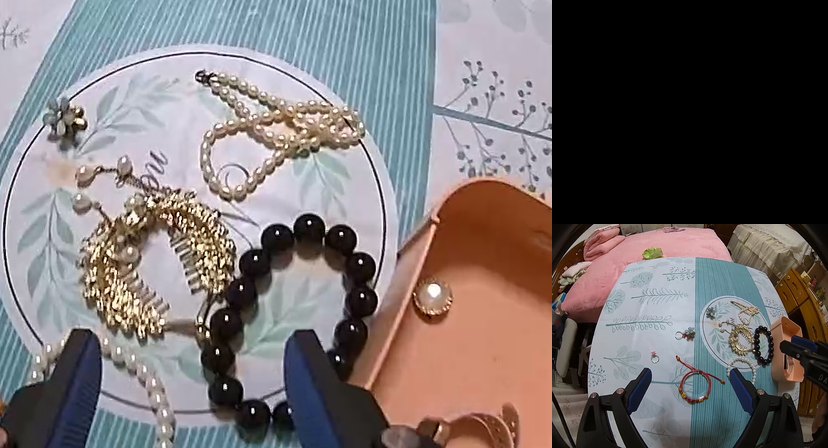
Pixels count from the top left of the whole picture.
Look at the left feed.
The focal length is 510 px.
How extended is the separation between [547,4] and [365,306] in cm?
27.6

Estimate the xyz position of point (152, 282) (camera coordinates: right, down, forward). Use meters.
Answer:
(-0.057, 0.028, 0.231)

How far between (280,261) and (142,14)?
0.18 metres

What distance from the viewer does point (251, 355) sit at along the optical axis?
224 millimetres

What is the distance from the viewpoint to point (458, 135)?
270 mm

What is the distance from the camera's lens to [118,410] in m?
0.21

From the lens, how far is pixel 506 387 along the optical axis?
22.4 cm

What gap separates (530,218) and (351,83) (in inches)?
4.87

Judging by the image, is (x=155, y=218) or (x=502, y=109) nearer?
(x=155, y=218)

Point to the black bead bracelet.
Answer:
(295, 320)

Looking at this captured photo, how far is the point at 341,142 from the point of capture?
0.854ft

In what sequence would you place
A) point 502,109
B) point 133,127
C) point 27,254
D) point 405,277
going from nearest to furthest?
1. point 405,277
2. point 27,254
3. point 133,127
4. point 502,109

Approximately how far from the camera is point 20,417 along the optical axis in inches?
3.06

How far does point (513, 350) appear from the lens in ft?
0.75

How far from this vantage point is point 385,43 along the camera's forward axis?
0.948 feet

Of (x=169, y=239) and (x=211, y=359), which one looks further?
(x=169, y=239)

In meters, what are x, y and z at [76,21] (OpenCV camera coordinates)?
(-0.121, -0.128, 0.282)

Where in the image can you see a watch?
[473,427]

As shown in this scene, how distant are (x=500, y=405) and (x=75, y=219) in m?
0.23
